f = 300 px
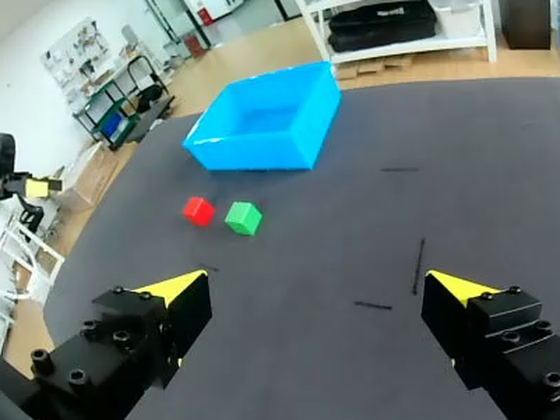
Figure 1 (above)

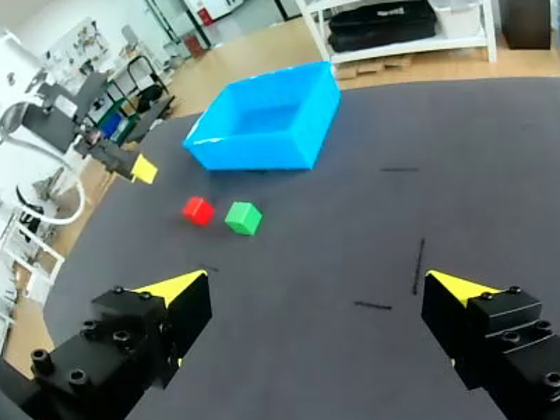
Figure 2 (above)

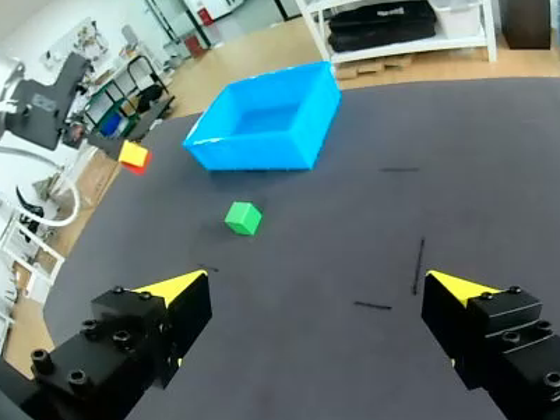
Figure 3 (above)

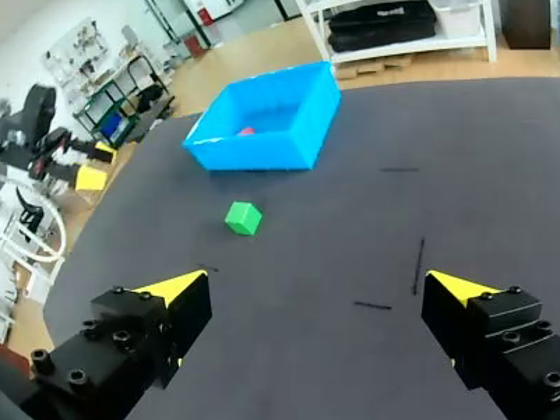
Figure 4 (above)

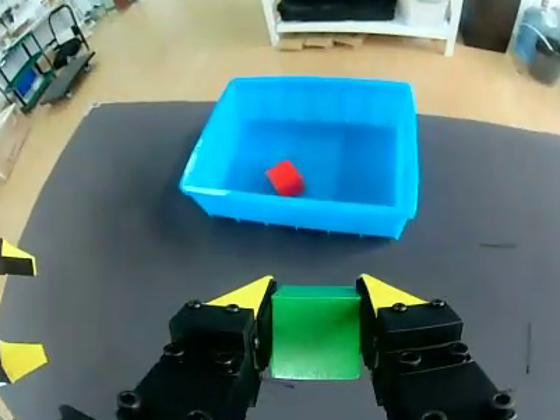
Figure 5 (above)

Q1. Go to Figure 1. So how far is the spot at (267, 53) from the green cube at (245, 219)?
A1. They're about 281.0 centimetres apart.

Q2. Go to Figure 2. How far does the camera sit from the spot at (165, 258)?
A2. 44.2 centimetres or so.

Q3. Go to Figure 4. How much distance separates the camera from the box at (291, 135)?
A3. Estimated at 35.0 centimetres.

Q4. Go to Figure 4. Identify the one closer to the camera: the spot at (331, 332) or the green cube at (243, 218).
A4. The spot at (331, 332) is closer to the camera.

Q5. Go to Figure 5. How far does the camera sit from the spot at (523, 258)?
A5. About 23.8 centimetres.

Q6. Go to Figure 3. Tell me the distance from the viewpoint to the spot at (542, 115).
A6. Close to 24.7 centimetres.

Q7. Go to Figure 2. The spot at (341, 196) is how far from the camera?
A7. The depth is 34.7 centimetres.

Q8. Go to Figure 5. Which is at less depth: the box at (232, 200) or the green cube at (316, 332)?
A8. The green cube sits closer.

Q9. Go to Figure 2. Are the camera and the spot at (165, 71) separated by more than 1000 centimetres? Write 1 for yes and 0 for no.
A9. 0

